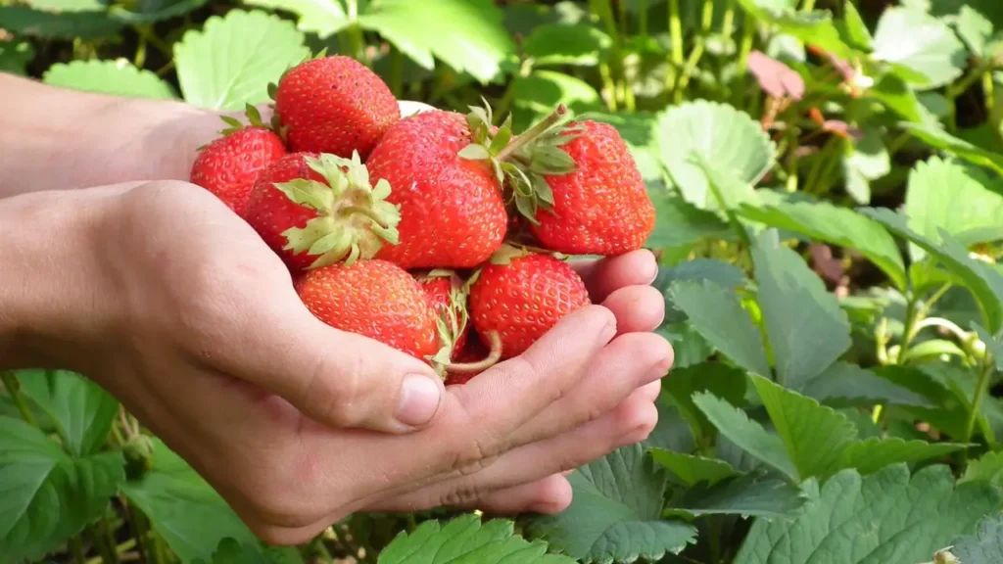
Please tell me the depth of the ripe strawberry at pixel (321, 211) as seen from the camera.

~14.3in

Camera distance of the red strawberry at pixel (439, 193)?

~14.9in

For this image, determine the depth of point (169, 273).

~12.8in

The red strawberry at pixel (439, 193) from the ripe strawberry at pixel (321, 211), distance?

~1.4in

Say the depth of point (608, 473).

~15.7in

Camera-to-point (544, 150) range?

~15.2in

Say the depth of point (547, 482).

~15.1in

